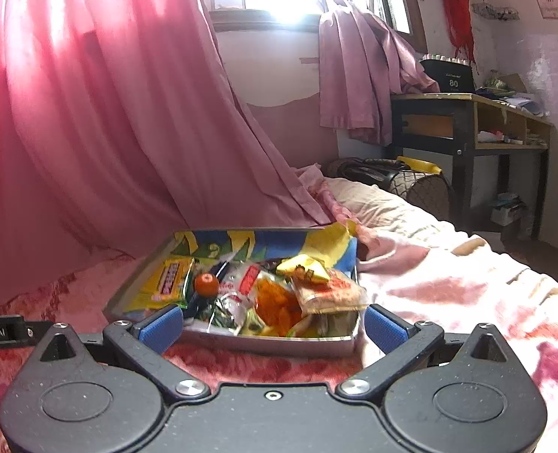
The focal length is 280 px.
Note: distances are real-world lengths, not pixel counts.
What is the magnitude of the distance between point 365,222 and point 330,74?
540 mm

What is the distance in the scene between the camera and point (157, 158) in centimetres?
61.4

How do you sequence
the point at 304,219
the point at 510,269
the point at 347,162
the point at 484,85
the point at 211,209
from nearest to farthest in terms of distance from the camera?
the point at 510,269
the point at 304,219
the point at 211,209
the point at 347,162
the point at 484,85

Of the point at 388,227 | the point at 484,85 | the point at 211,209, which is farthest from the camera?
the point at 484,85

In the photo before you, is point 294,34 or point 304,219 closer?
point 304,219

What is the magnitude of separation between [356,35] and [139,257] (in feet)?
2.918

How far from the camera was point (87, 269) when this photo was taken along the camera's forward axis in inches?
20.42

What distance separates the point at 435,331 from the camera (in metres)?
0.079

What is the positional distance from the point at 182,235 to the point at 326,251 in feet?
0.956

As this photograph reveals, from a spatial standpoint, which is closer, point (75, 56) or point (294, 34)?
point (75, 56)

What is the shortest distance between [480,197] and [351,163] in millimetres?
1118

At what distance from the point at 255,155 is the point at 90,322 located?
0.503 meters

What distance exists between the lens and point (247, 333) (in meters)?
0.335

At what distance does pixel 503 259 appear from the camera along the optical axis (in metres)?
0.312

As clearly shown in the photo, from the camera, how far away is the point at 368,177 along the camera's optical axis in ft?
2.273

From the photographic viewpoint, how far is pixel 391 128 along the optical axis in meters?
0.854

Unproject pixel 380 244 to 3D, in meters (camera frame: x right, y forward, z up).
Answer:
(0.158, 0.422, -0.028)

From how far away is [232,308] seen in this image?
0.358 m

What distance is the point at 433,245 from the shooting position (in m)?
0.391

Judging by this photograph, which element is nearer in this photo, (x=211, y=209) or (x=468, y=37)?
(x=211, y=209)

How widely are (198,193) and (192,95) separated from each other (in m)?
0.259

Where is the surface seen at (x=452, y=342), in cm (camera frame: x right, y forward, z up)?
(6.0, 7.7, -3.9)

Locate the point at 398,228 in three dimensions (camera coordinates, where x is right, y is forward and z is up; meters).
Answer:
(0.205, 0.453, -0.003)
